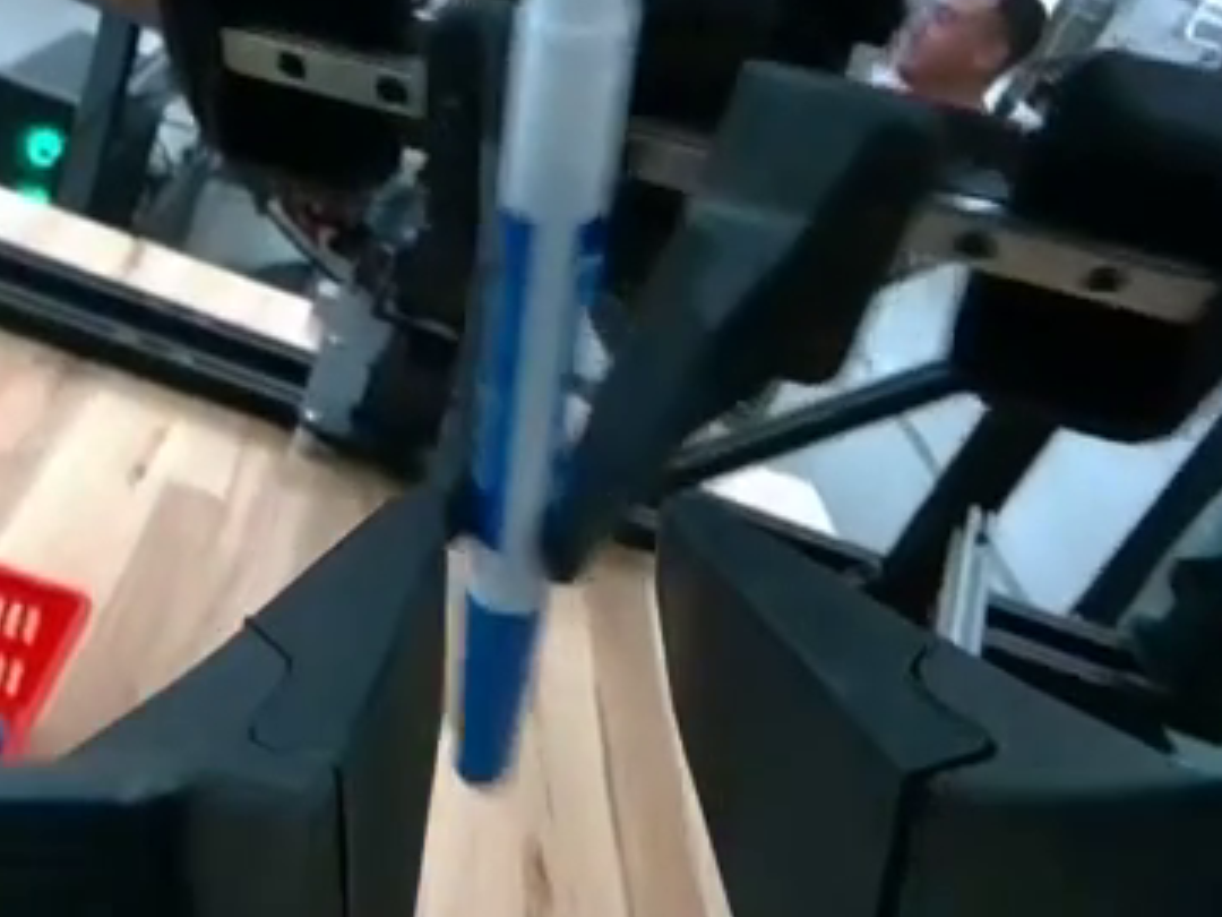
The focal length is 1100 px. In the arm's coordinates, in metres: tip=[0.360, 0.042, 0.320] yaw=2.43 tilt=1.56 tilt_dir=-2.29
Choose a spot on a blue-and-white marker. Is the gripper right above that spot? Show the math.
Blue-and-white marker: at (527, 276)
Spot straight below the gripper: below the image
Error right in the image ≈ -0.012 m
Error up in the image ≈ 0.016 m
Image right, in the arm's axes = (cos(yaw), sin(yaw)) = (cos(2.43), sin(2.43)) = (-0.757, 0.653)
Image up, in the arm's axes = (-sin(yaw), cos(yaw)) = (-0.653, -0.757)
Move = error right × image right + error up × image up = -0.012 × (-0.757, 0.653) + 0.016 × (-0.653, -0.757) = (-0.001, -0.020) m
Goal = tip + move = (0.360, 0.042) + (-0.001, -0.020) = (0.359, 0.022) m
Length of the move = √((-0.001)² + (-0.020)²) = 0.02002 m
Lined up (within 0.02 m)? 0.02002 ≥ 0.02, so no
